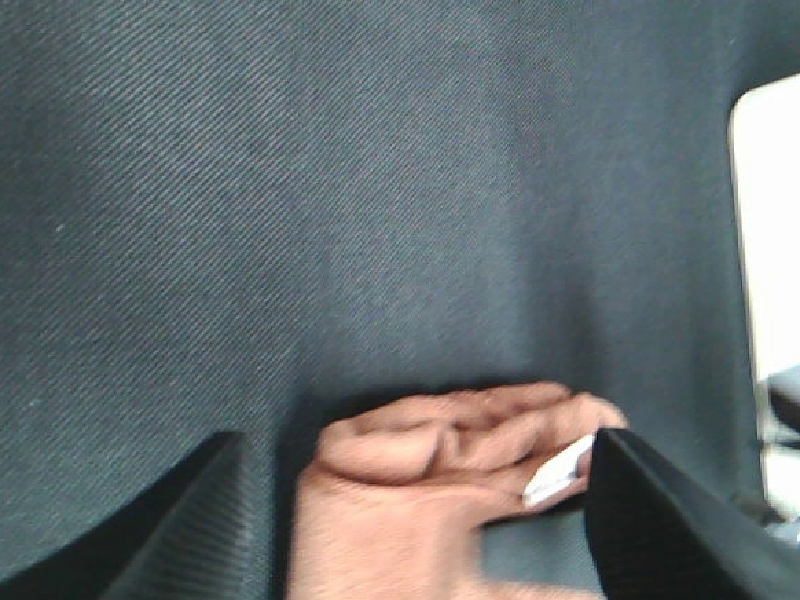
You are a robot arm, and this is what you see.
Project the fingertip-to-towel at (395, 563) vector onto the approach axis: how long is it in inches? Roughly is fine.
about 3 inches
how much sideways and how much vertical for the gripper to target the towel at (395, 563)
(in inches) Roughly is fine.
0 inches to the left, 3 inches down
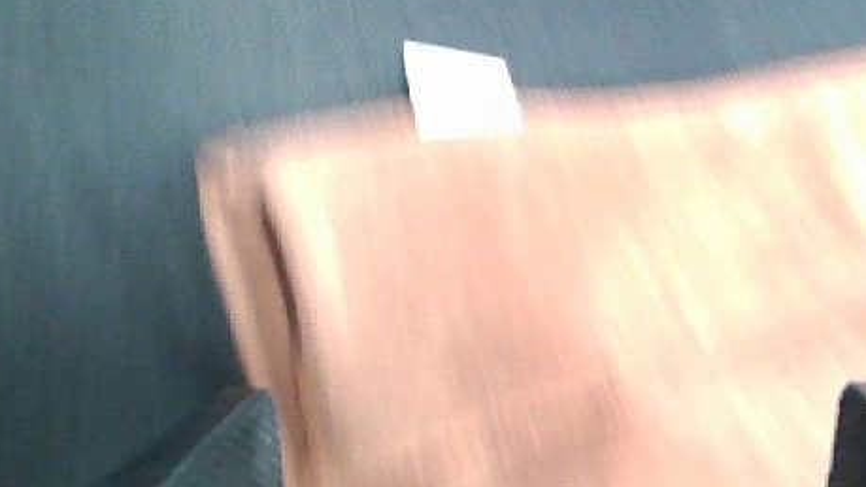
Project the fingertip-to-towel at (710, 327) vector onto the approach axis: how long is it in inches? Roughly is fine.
about 4 inches
